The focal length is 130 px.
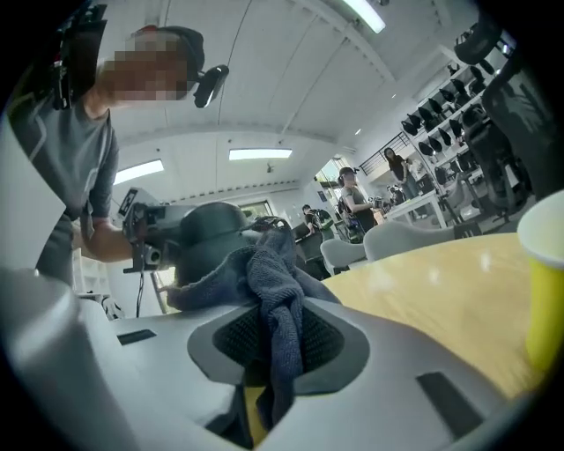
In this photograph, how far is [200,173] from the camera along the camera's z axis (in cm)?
233.3

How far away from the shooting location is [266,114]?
5.677ft

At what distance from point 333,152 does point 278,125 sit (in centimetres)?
180.9

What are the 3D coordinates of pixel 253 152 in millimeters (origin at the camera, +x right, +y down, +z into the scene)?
(-478, -1259, 2005)

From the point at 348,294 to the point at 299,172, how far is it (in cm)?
412.0

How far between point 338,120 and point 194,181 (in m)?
3.351

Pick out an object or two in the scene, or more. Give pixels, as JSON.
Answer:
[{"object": "cloth", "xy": [265, 273]}, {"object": "kettle", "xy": [207, 232]}]

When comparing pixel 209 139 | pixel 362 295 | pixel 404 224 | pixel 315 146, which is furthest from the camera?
pixel 315 146

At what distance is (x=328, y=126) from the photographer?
7.869ft

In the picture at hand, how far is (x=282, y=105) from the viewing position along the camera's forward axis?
65.14 inches

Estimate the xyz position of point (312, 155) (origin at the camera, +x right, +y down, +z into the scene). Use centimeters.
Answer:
(80.7, -196.3, 325.4)

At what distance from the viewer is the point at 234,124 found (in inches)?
66.34

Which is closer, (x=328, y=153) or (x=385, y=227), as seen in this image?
(x=385, y=227)

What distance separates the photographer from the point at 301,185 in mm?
4431

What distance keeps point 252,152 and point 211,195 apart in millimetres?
1749

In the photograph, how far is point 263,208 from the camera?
157.49 inches

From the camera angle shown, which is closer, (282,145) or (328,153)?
(282,145)

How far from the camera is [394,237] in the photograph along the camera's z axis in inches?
21.06
